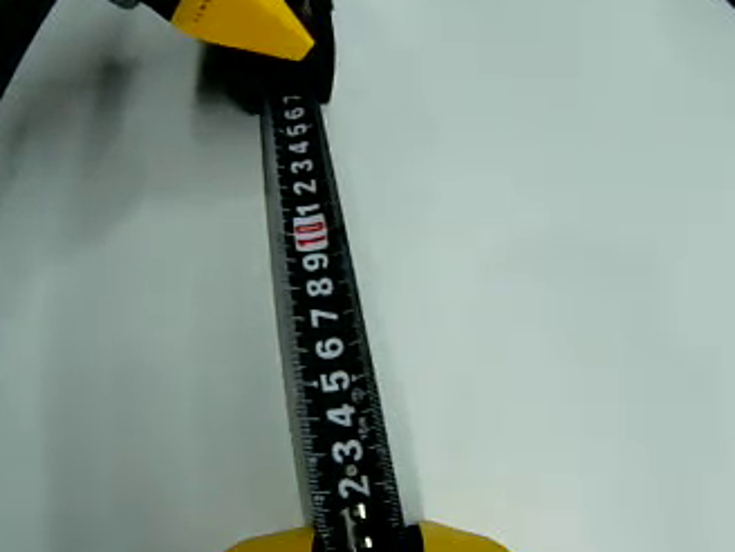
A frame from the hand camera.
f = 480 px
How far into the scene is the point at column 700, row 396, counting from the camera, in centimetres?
The estimated depth of the point at column 700, row 396 from the camera is 13.6 centimetres.
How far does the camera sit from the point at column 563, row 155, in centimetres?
In camera coordinates, the point at column 563, row 155 has a depth of 18.3 centimetres.
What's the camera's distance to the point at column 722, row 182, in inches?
The z-distance from the camera to the point at column 722, row 182 is 7.0 inches.
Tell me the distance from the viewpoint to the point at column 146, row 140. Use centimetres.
The distance from the camera to the point at column 146, row 140 is 19.5 centimetres.
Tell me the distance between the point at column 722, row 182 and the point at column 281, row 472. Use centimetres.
Going straight from the point at column 722, row 182 to the point at column 281, row 472 covers 22.7 centimetres.
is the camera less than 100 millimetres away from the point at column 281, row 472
No.
